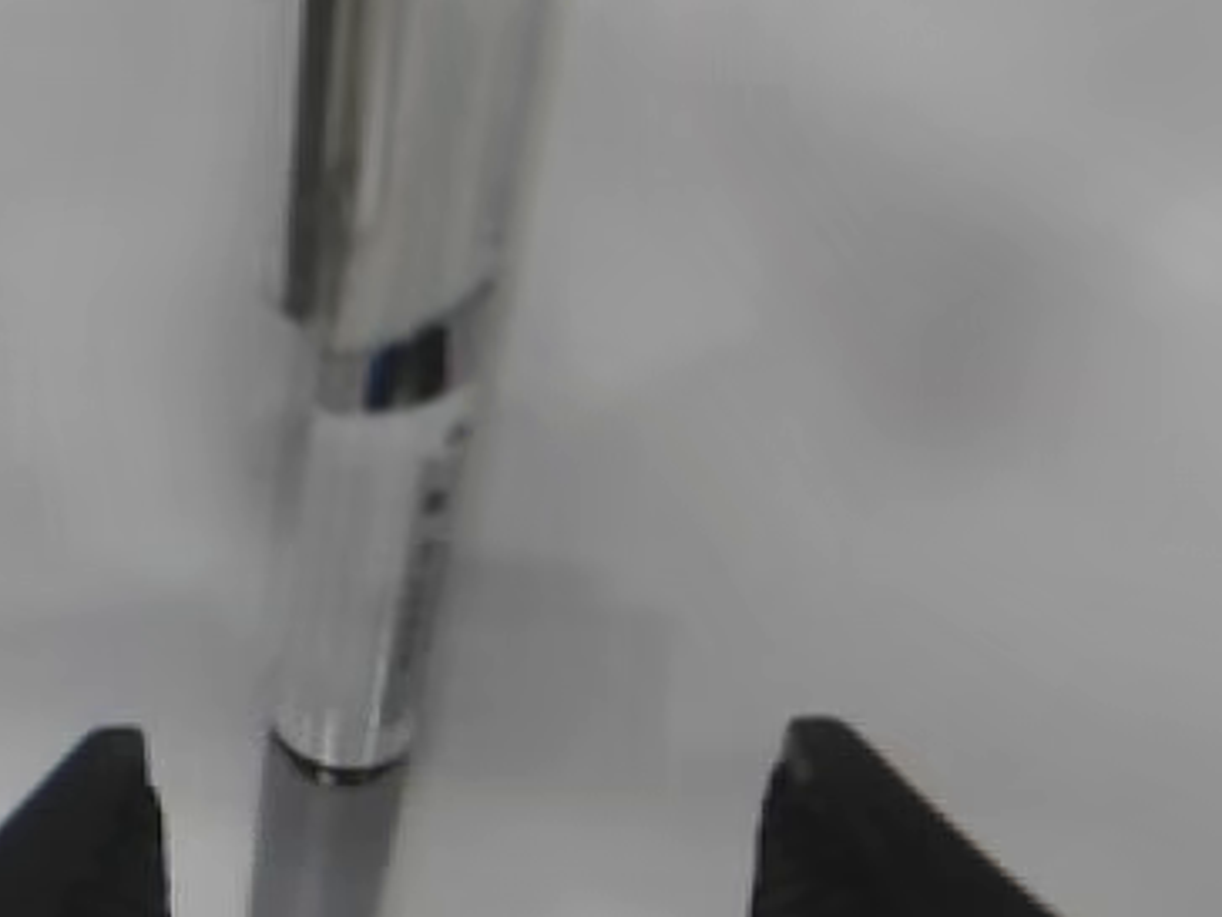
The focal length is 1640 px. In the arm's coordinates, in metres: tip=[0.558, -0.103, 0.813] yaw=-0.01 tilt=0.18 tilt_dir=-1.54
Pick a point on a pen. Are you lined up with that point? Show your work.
Pen: at (381, 455)
Spot straight below the gripper: (449, 626)
Offset right in the image ≈ -0.005 m
Offset up in the image ≈ 0.016 m
Image right, in the arm's axes = (cos(yaw), sin(yaw)) = (cos(-0.01), sin(-0.01)) = (1.000, -0.010)
Image up, in the arm's axes = (-sin(yaw), cos(yaw)) = (0.010, 1.000)
Move = offset right × image right + offset up × image up = -0.005 × (1.000, -0.010) + 0.016 × (0.010, 1.000) = (-0.005, 0.016) m
New position = tip + move = (0.558, -0.103) + (-0.005, 0.016) = (0.553, -0.087) m
Distance to move = √((-0.005)² + 0.016²) = 0.017 m
Lined up (within 0.02 m)? 0.017 < 0.02, so yes
